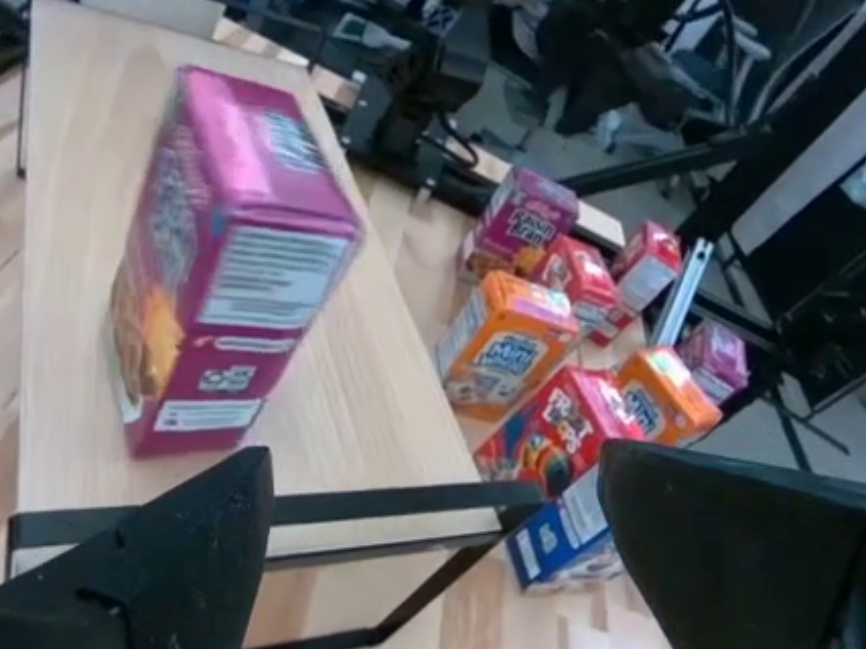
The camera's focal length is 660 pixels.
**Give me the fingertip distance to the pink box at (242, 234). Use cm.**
9.7 centimeters

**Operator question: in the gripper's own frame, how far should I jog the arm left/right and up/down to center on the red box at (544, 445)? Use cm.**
right 11.2 centimeters and down 16.4 centimeters

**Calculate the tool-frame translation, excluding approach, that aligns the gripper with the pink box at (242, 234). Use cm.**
left 4.6 centimeters and up 2.6 centimeters

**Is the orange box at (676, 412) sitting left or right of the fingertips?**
right

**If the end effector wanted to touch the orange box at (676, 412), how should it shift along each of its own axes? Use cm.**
right 21.9 centimeters, down 15.2 centimeters and forward 35.7 centimeters

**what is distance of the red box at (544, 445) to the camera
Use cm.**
47.2 centimeters

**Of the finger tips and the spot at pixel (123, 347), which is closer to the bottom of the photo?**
the finger tips

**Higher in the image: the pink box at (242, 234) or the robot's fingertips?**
the pink box at (242, 234)

